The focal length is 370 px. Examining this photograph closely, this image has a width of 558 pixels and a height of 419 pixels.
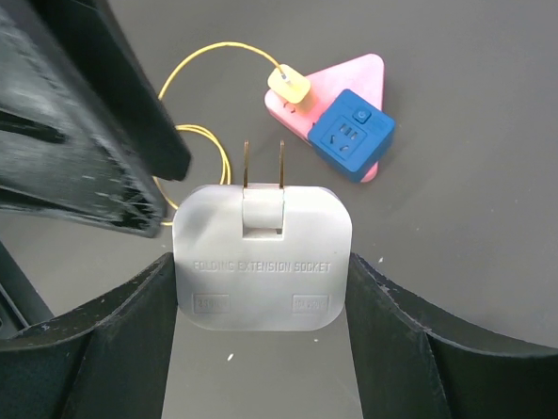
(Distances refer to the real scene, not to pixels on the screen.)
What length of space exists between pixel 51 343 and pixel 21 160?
0.055 meters

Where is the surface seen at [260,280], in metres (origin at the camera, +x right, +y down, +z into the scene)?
(-0.007, 0.026, 0.135)

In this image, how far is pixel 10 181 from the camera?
0.316 ft

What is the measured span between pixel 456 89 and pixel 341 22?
0.168 metres

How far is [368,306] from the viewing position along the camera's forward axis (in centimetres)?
11.0

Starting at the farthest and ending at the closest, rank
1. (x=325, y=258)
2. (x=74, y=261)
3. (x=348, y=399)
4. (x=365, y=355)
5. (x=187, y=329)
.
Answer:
(x=74, y=261)
(x=187, y=329)
(x=348, y=399)
(x=325, y=258)
(x=365, y=355)

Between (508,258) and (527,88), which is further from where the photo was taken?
(527,88)

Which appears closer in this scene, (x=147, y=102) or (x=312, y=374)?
(x=147, y=102)

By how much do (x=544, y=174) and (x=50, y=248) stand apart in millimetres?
565

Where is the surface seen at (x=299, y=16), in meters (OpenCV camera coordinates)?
(0.027, -0.252, 0.481)

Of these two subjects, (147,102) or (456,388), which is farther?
(147,102)

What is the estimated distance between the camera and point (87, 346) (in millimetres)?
68

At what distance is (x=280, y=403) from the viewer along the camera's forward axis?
14.27 inches

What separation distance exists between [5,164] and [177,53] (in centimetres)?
44.1

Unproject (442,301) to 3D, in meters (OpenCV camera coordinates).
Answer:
(0.165, 0.093, 0.373)

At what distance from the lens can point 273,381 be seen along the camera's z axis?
14.50 inches

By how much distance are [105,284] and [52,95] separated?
1.219ft

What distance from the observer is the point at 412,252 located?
38.8 centimetres

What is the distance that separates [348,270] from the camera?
0.137m

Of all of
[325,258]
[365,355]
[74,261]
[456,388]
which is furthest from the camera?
[74,261]

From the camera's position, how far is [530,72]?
1.409ft

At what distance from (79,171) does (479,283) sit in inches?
15.22

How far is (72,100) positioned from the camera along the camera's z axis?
88 mm
